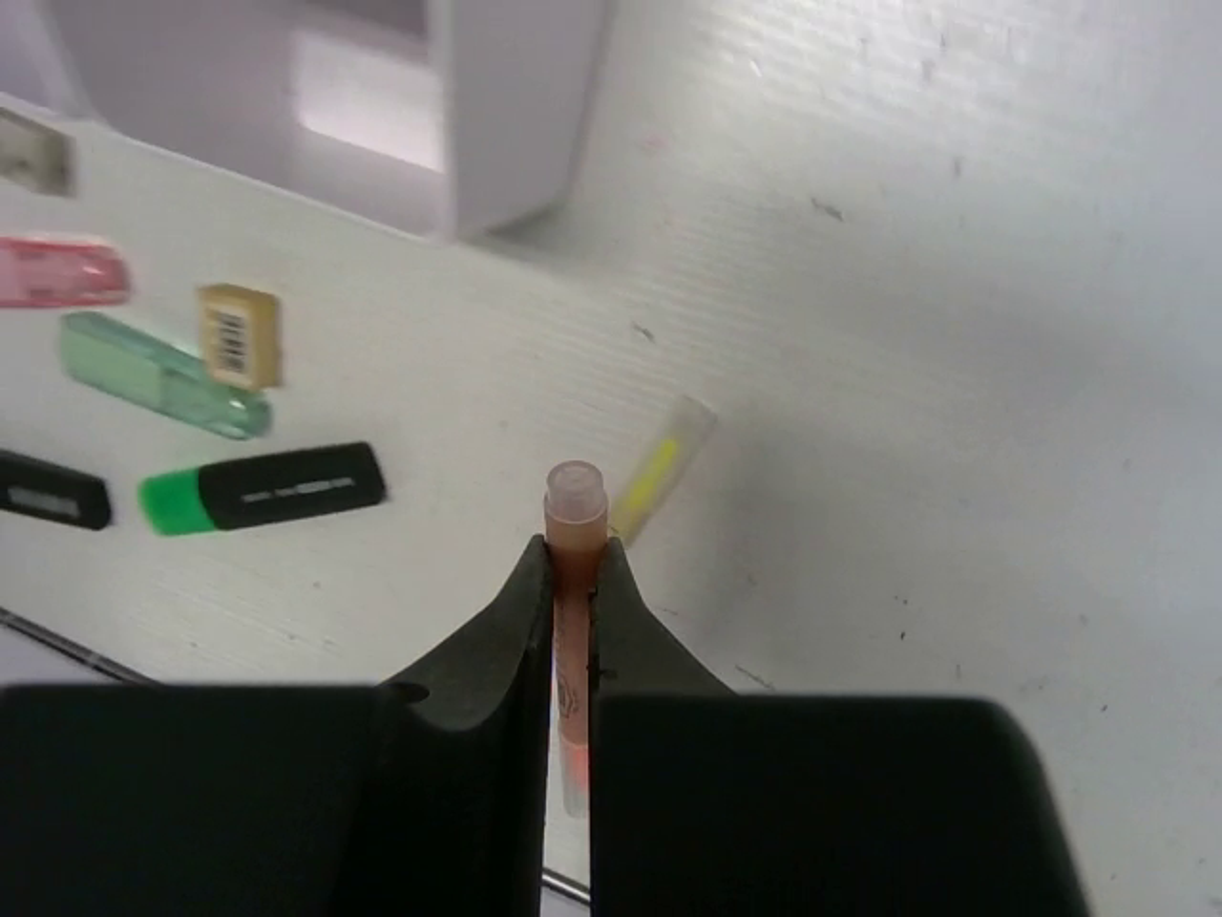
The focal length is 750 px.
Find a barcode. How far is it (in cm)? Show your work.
Location: (231, 325)
Edge pixels: (231, 314), (231, 371)
Apparent size = 371 − 314 = 57 px
Actual size ≈ 2.0 cm
Depth = focal length × actual size / apparent size = 750 × 2.0 / 57 = 26.3 cm
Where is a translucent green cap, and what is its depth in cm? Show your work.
Location: (172, 505)
Edge pixels: (167, 475), (182, 534)
Apparent size = √((182 − 167)² + (534 − 475)²) = 61 px
Actual size ≈ 2.4 cm
Depth = focal length × actual size / apparent size = 750 × 2.4 / 61 = 29.5 cm
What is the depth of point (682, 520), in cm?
24.5
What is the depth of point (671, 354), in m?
0.224
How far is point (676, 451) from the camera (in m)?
0.235
